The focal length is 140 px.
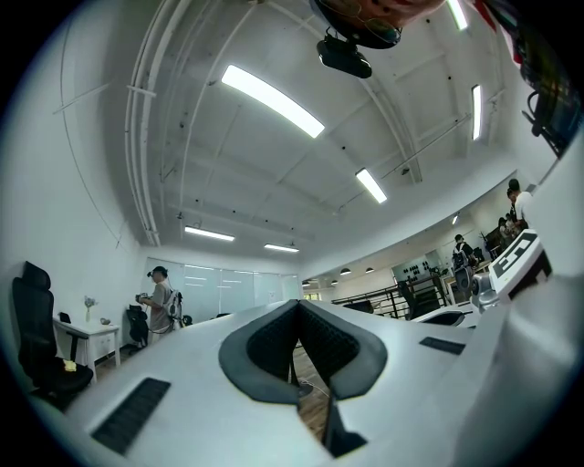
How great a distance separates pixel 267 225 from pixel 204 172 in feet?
7.783

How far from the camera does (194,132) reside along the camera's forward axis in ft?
5.721

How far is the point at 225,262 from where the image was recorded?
397.5cm

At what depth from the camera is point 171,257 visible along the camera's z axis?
295.3 centimetres

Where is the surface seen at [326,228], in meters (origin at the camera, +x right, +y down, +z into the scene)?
(1.180, -0.195, 5.275)

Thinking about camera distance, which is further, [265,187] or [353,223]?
[353,223]

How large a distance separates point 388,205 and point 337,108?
2.977 metres

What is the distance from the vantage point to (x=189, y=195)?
285.8cm

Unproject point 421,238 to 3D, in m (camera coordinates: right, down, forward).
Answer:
(6.559, 0.264, 5.768)

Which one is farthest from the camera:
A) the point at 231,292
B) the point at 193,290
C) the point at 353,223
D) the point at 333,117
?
the point at 353,223

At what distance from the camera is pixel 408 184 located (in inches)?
123.31

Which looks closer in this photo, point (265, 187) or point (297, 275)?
point (265, 187)

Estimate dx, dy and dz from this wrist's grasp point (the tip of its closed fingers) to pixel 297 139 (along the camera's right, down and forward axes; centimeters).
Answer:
(3.0, -176.7, 210.5)

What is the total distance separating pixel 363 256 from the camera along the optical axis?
3.858 m

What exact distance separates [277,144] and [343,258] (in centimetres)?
378.0

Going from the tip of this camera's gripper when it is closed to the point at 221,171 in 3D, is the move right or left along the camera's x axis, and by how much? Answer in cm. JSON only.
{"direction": "left", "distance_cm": 150.8}

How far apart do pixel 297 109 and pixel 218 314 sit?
4495 mm

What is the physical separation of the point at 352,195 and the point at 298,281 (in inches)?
152.08

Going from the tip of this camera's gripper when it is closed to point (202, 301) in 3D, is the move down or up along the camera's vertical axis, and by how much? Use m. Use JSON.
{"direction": "down", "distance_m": 1.744}

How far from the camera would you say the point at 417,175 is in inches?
106.83

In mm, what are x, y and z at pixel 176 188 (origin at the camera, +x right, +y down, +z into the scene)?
(-2819, -1071, 2583)

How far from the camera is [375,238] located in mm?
3676

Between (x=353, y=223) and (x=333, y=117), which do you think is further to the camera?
(x=353, y=223)

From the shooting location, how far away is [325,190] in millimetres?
3486

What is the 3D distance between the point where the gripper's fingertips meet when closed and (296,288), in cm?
557.7

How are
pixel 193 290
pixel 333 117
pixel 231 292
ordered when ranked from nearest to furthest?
pixel 333 117
pixel 193 290
pixel 231 292

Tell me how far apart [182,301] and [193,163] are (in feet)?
10.680
